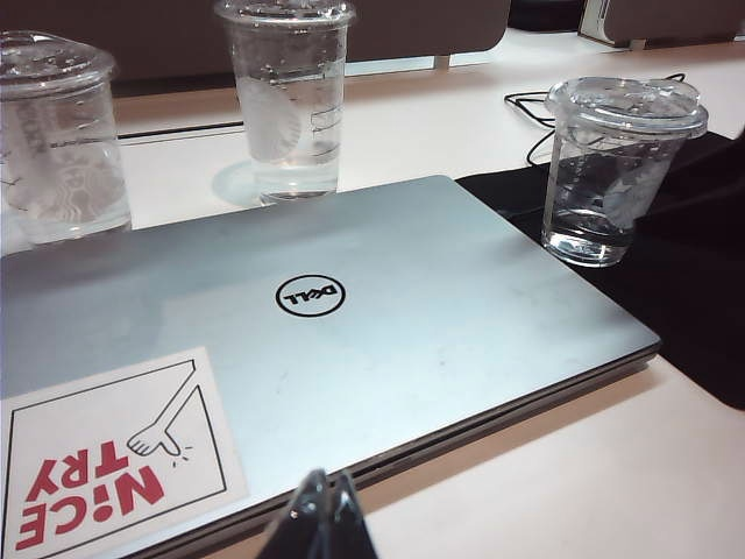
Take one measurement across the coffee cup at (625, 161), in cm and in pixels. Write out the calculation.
Physical size ~ 12.0 cm
Opposite edges: (622, 257), (628, 78)
Size in the image = sqrt((628 - 622)**2 + (257 - 78)**2) = 179 px
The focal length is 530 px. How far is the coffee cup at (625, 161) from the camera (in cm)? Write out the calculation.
Depth = focal length * physical size / size in the image = 530 * 12.0 / 179 = 35.5 cm
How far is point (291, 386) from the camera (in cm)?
25.2
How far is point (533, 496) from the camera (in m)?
0.233
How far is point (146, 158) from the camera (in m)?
0.507
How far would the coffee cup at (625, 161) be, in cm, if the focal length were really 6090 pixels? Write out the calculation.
Depth = focal length * physical size / size in the image = 6090 * 12.0 / 179 = 408.3 cm
